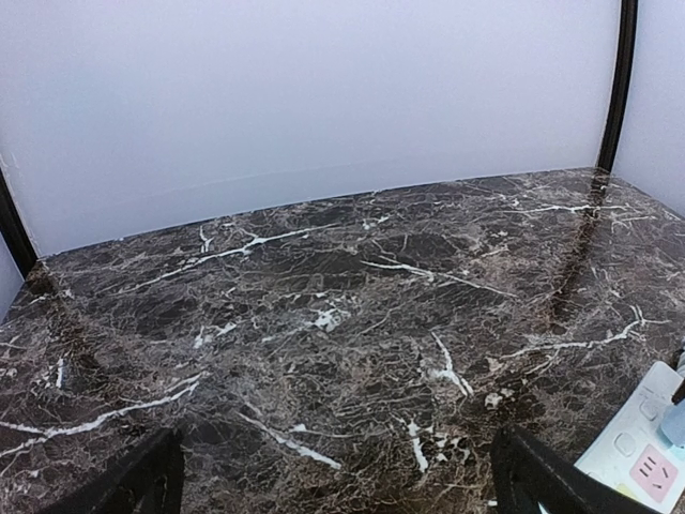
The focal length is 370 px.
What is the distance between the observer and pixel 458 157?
596 mm

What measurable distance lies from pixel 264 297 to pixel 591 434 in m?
0.315

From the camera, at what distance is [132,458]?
0.069 m

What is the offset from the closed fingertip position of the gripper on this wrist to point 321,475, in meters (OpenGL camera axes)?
(-0.010, -0.085, -0.116)

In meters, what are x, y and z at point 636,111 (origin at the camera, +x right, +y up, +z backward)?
(0.686, 0.332, -0.589)

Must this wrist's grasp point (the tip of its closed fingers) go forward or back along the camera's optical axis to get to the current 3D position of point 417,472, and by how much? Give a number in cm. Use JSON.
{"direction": "forward", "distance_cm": 11.3}

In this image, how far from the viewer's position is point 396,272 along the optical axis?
381mm

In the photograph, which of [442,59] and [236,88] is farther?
[442,59]

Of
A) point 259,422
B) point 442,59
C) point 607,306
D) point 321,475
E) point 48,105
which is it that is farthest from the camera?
point 442,59

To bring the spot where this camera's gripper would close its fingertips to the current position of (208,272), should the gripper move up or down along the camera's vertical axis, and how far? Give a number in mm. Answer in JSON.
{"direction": "up", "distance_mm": 38}

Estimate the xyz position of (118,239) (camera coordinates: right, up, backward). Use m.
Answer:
(-0.311, 0.028, -0.469)

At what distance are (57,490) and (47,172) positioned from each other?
438 millimetres

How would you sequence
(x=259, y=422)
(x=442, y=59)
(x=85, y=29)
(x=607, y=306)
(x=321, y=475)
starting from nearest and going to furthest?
(x=321, y=475) → (x=259, y=422) → (x=607, y=306) → (x=85, y=29) → (x=442, y=59)

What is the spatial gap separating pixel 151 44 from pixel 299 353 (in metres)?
0.419

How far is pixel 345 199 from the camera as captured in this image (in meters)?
0.528

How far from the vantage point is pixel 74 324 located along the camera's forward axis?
0.327m

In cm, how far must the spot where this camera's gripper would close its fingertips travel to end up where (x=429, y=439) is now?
16.2

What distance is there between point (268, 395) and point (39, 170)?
47.3 cm

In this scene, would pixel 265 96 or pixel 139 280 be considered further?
pixel 265 96

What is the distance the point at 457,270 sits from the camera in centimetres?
38.1

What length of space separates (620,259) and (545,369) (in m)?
0.246

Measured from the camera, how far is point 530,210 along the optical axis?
49.1 cm

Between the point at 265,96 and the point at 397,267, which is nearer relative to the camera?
the point at 397,267

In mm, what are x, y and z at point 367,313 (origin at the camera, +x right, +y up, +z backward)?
(31, -50, -333)

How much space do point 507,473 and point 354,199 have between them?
0.468 meters

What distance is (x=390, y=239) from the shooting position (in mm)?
437

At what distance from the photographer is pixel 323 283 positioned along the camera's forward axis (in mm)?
373
